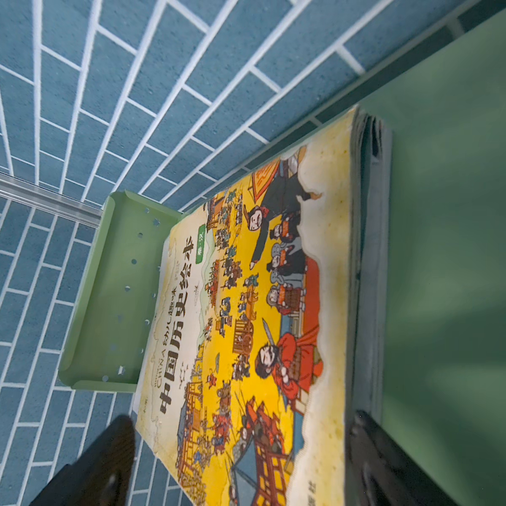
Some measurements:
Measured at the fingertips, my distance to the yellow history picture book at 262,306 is 7.6 centimeters.
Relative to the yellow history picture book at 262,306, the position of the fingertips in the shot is lower.
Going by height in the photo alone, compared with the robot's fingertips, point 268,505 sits lower.
